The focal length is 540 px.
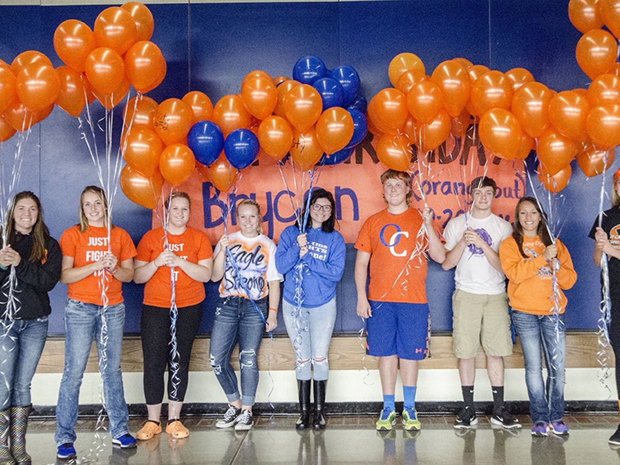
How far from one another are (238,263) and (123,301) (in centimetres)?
70

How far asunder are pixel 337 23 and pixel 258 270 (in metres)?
1.74

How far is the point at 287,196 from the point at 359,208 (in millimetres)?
484

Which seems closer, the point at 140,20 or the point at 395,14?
the point at 140,20

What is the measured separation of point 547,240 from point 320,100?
151cm

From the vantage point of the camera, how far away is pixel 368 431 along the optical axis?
314cm

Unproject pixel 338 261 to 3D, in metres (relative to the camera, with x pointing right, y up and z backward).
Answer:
(0.17, -0.17, -3.18)

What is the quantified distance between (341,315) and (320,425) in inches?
27.9

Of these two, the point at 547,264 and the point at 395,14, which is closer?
the point at 547,264

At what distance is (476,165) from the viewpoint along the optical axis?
353cm

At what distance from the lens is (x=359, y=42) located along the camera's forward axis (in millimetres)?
3598

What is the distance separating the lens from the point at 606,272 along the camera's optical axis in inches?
113

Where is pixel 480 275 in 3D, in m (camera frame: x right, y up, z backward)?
(1.02, -0.25, -3.19)

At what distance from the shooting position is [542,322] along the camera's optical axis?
10.1ft

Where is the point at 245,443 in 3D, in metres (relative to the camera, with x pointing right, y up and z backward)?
(-0.36, -1.17, -2.97)

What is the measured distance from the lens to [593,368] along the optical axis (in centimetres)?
344

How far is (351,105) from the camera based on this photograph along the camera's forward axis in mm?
3248

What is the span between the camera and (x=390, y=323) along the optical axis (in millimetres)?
3163

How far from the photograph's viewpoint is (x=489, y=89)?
114 inches

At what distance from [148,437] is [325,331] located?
1.17m

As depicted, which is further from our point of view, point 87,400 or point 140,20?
point 87,400
